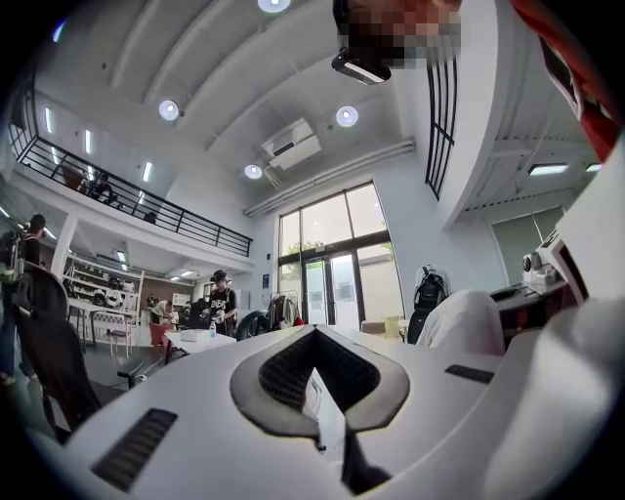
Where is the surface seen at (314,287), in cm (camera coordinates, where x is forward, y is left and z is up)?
(436.1, -6.7, -110.9)

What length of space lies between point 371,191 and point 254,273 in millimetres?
4853

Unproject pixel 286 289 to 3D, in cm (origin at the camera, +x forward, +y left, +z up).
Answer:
(474.9, 86.3, -128.3)

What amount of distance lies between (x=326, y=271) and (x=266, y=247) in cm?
240.9

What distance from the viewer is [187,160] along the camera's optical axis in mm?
3590

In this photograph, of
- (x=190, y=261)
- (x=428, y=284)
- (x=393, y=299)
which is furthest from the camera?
(x=190, y=261)

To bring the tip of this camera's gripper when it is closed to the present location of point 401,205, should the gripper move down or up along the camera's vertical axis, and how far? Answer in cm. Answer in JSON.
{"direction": "up", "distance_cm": 120.7}

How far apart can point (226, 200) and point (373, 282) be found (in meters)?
5.64

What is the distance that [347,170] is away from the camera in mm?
4050

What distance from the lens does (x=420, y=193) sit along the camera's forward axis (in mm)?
3115

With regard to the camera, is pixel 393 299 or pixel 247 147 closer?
pixel 393 299

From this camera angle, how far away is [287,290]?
15.485 ft

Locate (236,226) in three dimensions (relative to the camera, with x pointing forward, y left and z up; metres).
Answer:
(5.173, 2.865, 0.940)

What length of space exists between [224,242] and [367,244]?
15.151 feet

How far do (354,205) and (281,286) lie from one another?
3535 millimetres

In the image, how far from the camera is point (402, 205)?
3.31m

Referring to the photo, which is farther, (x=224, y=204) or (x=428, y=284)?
(x=224, y=204)

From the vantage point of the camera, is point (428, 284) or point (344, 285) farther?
point (344, 285)

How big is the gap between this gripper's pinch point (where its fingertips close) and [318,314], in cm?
437.2

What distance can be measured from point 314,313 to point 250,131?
19.921ft

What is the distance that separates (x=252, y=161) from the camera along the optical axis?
4.76m

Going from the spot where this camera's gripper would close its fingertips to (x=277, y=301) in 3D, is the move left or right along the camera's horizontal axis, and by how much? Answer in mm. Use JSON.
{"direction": "left", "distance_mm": 1041}

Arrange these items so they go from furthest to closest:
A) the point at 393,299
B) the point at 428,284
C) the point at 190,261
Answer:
the point at 190,261, the point at 393,299, the point at 428,284

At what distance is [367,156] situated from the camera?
11.961 feet

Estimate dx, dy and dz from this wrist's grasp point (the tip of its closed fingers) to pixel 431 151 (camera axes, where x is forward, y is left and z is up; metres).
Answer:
(2.120, -2.456, 2.121)

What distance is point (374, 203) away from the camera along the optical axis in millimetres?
4011

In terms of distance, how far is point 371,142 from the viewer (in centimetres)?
394.2
